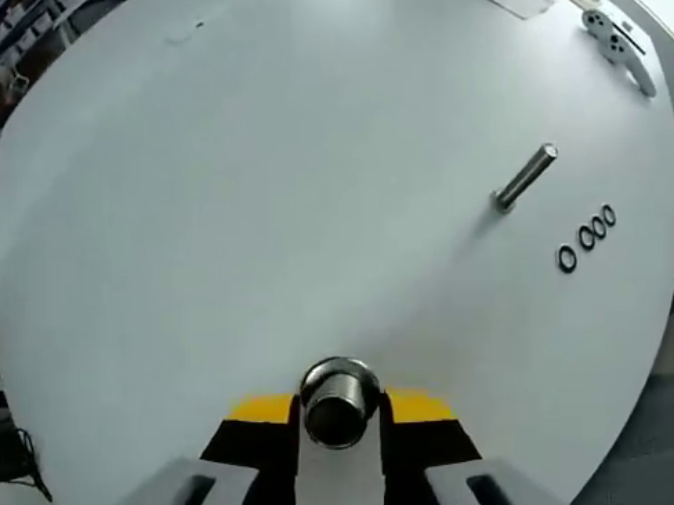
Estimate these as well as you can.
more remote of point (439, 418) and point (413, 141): Point (413, 141)
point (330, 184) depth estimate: 17.5 cm
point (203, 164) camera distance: 18.6 cm
